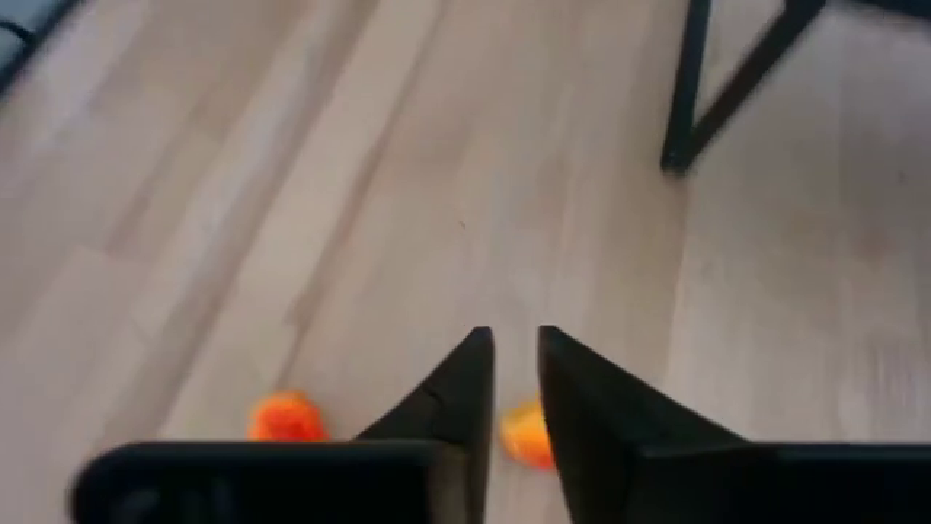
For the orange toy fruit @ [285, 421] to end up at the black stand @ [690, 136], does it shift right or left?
right
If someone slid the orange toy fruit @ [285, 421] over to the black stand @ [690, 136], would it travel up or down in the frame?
up
